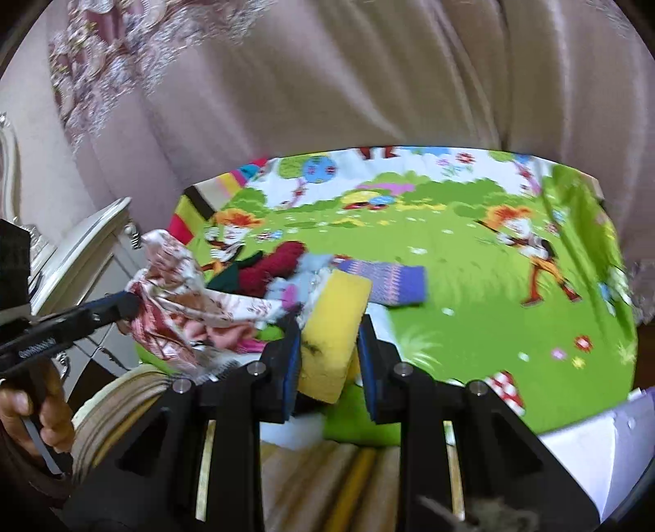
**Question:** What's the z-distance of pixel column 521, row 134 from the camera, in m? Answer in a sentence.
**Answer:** Seen from the camera, pixel column 521, row 134 lies at a depth of 0.439 metres.

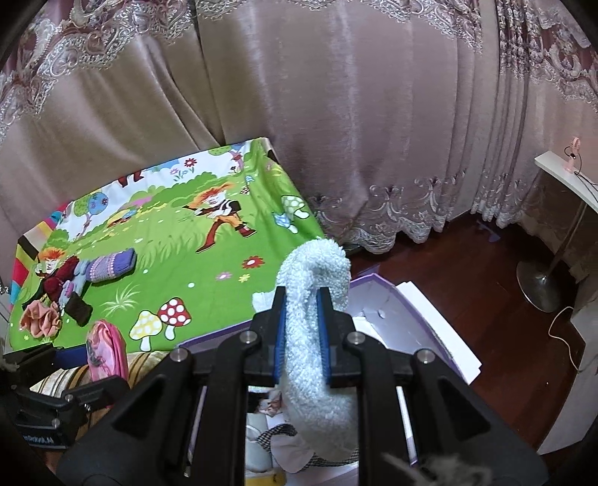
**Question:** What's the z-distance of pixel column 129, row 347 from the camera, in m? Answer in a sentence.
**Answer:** Seen from the camera, pixel column 129, row 347 lies at a depth of 0.232 metres.

